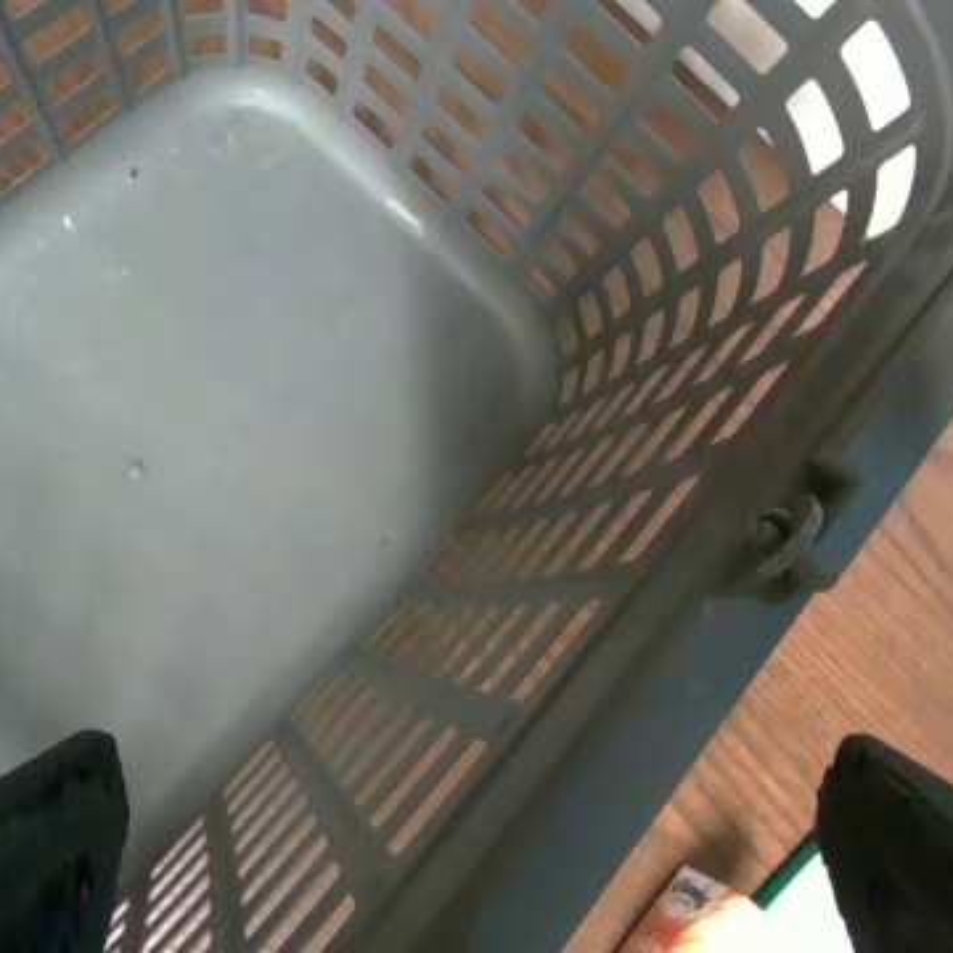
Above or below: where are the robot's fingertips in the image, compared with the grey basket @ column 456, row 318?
The robot's fingertips appear below the grey basket @ column 456, row 318 in the image.
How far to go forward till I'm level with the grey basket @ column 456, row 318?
The forward distance from the fingertips along the gripper's pointing direction to the grey basket @ column 456, row 318 is 33.0 centimetres.
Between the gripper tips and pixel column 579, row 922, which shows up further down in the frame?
Pixel column 579, row 922 is further down in the frame.
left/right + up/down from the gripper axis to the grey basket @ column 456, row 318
To line the gripper up with the grey basket @ column 456, row 318 in its own frame, it should move 0.5 centimetres left and 4.0 centimetres down.
